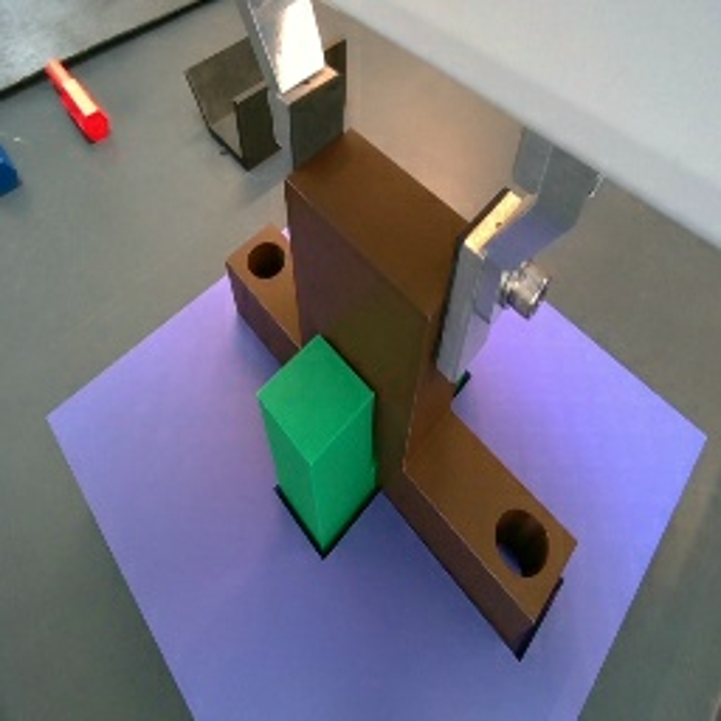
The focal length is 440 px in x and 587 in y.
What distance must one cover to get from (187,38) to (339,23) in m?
0.173

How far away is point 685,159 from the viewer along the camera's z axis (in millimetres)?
55

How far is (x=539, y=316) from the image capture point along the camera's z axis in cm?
24.6

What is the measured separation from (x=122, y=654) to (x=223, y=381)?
0.113m

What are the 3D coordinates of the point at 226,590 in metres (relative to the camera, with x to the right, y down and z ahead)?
(-0.051, 0.069, 0.178)

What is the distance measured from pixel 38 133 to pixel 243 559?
1.306ft

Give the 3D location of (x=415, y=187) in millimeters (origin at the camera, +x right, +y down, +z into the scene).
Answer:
(21, -44, 146)

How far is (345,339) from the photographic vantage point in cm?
16.6

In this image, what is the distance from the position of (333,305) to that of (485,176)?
281mm

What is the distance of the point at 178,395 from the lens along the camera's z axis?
0.218 m

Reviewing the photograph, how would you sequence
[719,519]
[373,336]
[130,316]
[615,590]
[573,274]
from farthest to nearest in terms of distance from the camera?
[573,274]
[130,316]
[719,519]
[615,590]
[373,336]

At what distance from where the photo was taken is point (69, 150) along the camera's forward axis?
394mm

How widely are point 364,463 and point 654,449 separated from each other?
0.144m

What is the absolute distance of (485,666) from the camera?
0.168m

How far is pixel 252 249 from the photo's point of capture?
0.236 meters

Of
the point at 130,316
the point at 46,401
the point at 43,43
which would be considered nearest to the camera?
the point at 46,401

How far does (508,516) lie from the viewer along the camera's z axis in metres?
0.180

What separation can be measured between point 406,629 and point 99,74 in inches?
19.70

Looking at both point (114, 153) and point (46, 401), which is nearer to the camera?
point (46, 401)

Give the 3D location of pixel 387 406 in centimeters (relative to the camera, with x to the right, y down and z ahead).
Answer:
(1.3, 1.2, 16.4)

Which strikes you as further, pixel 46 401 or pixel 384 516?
pixel 46 401

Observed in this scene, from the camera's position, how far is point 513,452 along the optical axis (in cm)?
20.9

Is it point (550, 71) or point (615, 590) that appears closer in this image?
point (550, 71)
